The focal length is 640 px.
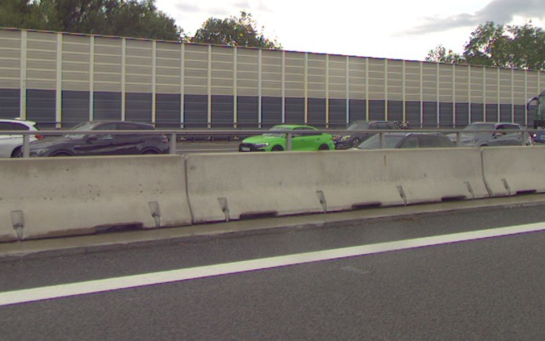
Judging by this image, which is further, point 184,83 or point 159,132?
point 184,83

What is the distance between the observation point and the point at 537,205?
10812mm

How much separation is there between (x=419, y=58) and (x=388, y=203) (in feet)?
147

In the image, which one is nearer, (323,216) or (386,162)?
(323,216)

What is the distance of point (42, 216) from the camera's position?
664 centimetres

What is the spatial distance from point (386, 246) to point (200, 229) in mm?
1993

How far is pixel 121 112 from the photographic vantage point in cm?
3616

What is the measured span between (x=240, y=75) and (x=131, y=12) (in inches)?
665

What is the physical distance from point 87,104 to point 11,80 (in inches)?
176

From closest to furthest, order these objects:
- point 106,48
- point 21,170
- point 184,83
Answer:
point 21,170, point 106,48, point 184,83

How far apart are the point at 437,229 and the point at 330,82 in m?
39.2

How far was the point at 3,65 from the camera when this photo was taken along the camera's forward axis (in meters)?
31.4

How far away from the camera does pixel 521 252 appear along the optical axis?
7.29 m

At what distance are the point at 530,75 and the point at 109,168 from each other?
6144 centimetres

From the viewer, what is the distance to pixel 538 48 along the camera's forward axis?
82.5m

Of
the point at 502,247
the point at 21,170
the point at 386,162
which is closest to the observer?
the point at 21,170

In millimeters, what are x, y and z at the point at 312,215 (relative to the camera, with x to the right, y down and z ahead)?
(484, 534, 8520)

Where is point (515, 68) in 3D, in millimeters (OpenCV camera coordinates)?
(21106, -8846, 61271)

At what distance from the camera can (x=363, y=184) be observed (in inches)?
391

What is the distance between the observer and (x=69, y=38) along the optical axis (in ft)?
110

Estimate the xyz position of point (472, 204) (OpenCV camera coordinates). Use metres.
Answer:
(2.92, 0.45, 10.46)

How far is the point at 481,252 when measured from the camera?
23.1ft

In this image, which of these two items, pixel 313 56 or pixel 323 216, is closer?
pixel 323 216
